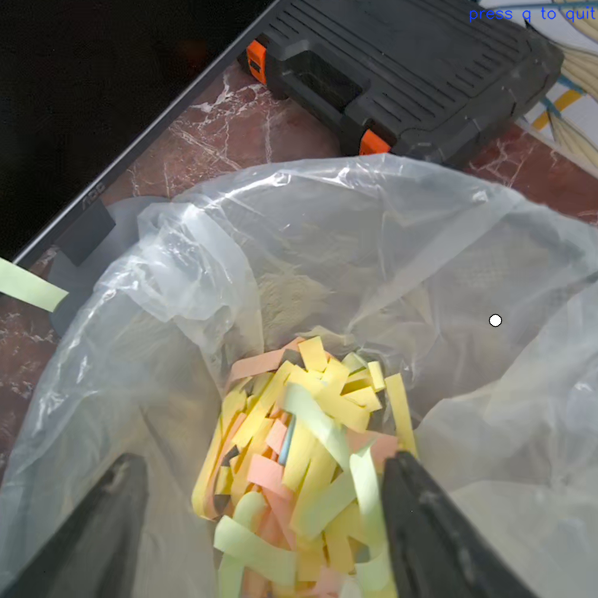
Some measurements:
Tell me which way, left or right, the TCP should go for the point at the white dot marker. right
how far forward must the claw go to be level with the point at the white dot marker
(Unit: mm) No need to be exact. 96 mm
